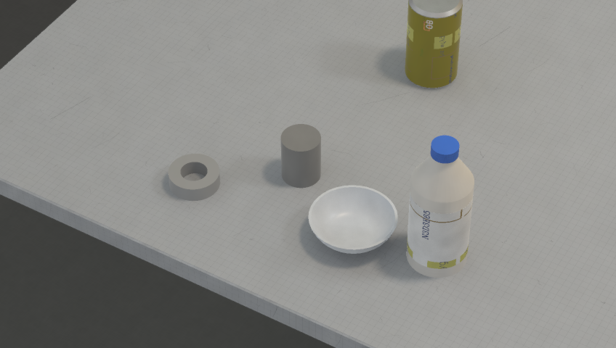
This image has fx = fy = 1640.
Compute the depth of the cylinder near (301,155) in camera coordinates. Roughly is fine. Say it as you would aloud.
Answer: One hundred ninety centimetres.
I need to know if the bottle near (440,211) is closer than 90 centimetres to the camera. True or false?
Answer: False.
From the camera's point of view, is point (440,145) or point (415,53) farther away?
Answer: Point (415,53).
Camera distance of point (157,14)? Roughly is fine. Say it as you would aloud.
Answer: Two hundred seventeen centimetres.
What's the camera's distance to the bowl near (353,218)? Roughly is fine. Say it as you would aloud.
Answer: One hundred ninety centimetres.
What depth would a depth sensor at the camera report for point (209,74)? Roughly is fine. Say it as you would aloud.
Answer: Two hundred eight centimetres.
